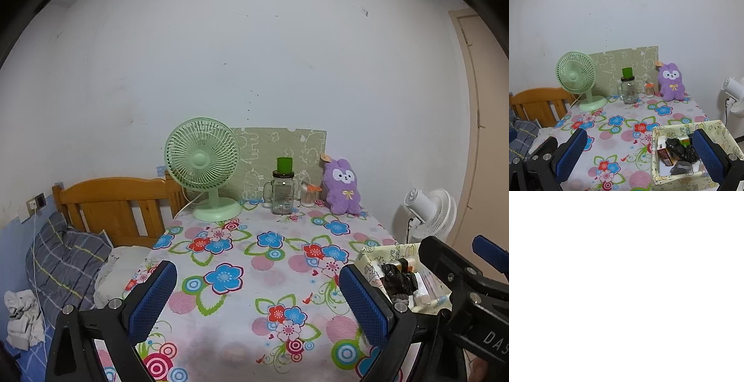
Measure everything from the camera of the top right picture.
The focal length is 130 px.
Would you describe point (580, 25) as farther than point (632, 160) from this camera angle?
Yes

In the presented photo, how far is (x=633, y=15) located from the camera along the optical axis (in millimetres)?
632

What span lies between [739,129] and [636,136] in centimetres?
120.0

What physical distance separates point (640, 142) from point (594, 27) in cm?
67.3

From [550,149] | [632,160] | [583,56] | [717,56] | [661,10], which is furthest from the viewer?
[717,56]

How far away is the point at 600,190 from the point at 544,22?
102.2 centimetres

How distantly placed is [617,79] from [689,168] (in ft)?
2.151

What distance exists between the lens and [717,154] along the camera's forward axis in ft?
0.211

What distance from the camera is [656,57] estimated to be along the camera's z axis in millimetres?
717

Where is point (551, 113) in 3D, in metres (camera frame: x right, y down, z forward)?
(-0.637, 0.148, 0.930)

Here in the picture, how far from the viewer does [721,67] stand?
0.678 meters

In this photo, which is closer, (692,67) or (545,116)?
(692,67)

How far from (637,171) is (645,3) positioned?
0.801m

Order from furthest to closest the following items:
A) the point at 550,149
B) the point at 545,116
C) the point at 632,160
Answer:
the point at 545,116
the point at 632,160
the point at 550,149

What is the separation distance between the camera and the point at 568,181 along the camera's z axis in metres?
0.278

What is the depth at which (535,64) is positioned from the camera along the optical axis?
31.45 inches

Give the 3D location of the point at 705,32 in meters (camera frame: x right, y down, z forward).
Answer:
(0.482, -0.398, 0.611)

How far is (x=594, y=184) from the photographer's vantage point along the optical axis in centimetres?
27.2

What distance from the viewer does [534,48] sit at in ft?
2.462

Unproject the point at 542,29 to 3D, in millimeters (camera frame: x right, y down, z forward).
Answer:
(-638, -474, 692)

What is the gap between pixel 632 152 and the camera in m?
0.370

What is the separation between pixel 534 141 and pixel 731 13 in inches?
66.08

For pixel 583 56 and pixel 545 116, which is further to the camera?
pixel 545 116
